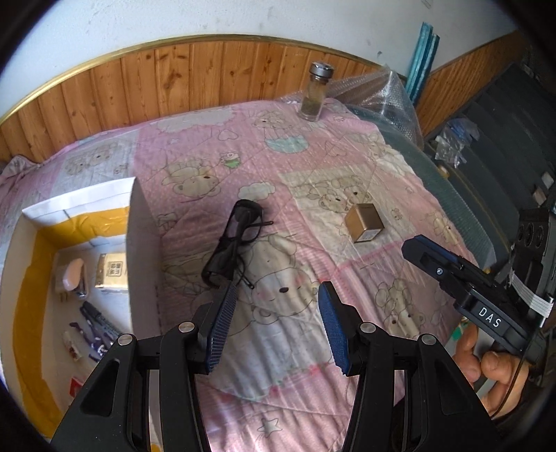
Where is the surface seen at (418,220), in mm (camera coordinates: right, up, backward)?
(333, 25, -420)

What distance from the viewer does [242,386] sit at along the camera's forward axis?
20.4 cm

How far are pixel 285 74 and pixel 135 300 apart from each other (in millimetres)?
653

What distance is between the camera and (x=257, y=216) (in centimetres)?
34.7

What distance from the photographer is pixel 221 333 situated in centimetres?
8.5

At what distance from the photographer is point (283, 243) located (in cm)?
33.0

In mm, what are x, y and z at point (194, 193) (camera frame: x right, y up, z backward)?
(-143, 67, -359)

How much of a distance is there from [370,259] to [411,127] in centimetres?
71.3

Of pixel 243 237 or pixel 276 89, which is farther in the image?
pixel 276 89

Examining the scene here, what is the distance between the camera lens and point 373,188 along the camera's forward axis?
1.479 ft

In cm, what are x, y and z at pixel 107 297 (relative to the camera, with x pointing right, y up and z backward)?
(-23.9, -9.4, -22.5)

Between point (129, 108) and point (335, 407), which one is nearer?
point (335, 407)

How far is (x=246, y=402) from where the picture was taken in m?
0.192

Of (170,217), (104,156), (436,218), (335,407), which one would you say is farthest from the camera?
(436,218)

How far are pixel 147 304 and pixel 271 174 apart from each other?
32.2 cm

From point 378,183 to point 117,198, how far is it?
0.528 metres

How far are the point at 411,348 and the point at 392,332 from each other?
26.2 centimetres

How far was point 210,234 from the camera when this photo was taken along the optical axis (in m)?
0.318

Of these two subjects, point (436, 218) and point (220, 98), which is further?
point (220, 98)

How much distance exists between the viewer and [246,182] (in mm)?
394

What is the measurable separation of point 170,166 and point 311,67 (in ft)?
1.499

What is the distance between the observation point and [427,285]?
32.4 cm

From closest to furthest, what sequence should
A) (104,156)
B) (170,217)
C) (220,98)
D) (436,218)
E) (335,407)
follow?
(335,407)
(170,217)
(104,156)
(436,218)
(220,98)
